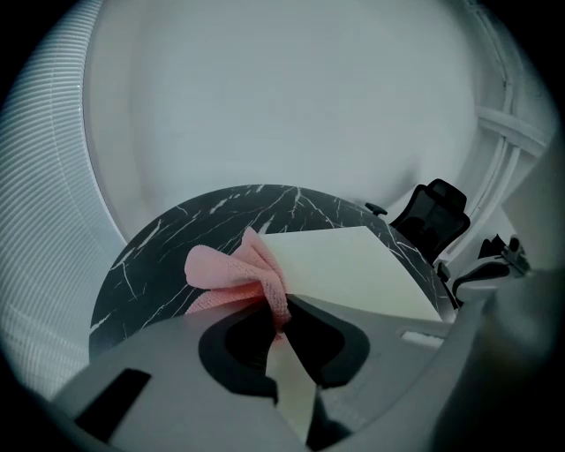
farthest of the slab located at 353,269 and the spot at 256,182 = spot at 256,182
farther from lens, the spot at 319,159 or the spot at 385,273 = spot at 319,159
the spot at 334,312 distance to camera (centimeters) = 7
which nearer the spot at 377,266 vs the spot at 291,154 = spot at 377,266
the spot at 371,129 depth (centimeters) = 58
